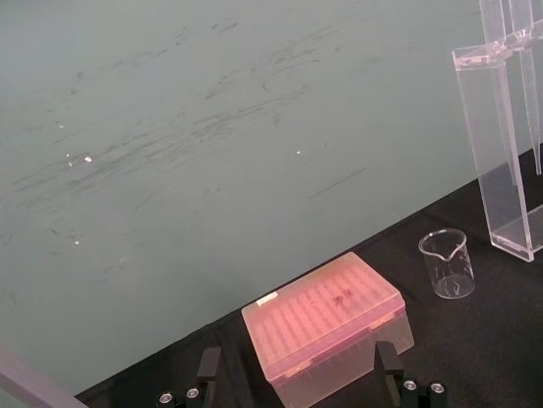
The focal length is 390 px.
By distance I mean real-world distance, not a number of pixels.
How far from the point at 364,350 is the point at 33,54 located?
549mm

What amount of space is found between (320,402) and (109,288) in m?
0.467

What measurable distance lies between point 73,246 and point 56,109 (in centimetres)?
20.7

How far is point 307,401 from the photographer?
29.3 centimetres

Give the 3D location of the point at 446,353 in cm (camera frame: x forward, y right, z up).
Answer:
(28.5, 13.1, -11.2)

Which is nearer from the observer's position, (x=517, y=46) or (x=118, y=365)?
(x=517, y=46)

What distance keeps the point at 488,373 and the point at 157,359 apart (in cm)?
36.1

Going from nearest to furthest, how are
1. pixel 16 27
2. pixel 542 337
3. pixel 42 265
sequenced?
1. pixel 542 337
2. pixel 16 27
3. pixel 42 265

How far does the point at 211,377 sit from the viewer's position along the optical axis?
159mm

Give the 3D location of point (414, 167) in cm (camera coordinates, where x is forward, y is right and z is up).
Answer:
(74.1, 27.5, 7.1)

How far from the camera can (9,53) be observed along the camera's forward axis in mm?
523

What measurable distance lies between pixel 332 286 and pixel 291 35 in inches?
17.07

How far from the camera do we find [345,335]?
28.6cm

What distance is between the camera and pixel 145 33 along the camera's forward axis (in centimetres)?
55.7

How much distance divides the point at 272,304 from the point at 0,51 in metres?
0.485

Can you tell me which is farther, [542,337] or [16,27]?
[16,27]

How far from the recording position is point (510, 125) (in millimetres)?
286

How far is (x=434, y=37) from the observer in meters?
0.677

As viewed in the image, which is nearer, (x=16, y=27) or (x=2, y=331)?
(x=16, y=27)

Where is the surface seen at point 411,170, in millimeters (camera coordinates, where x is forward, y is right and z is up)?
(741, 269, 63)

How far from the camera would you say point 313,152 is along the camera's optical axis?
0.675 meters

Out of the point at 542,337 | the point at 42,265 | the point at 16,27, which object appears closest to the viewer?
the point at 542,337

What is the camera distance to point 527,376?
23.8 cm
